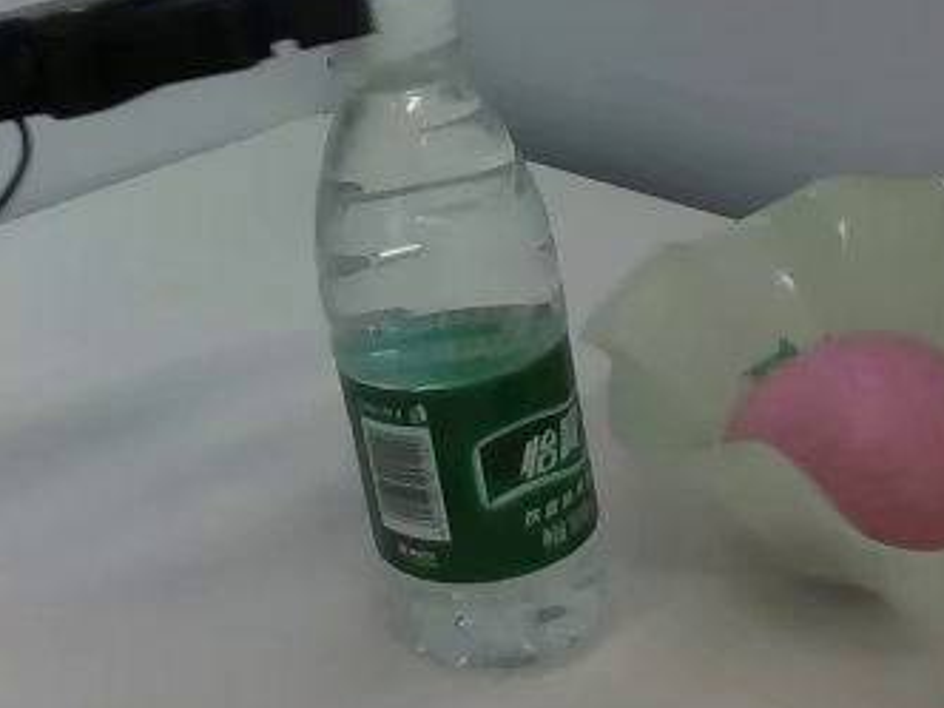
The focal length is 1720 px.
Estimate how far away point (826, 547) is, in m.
0.40
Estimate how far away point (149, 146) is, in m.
0.91
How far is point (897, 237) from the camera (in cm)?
53.3
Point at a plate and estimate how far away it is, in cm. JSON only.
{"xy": [885, 277], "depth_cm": 53.0}
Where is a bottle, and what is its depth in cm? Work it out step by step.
Location: (459, 342)
Endpoints: (330, 338), (565, 295)
Size in pixels = sqrt((565 - 330)^2 + (338 - 295)^2) = 239 px
Real size: about 5.8 cm
Depth = focal length * real size / size in pixels = 1720 * 5.8 / 239 = 41.7 cm
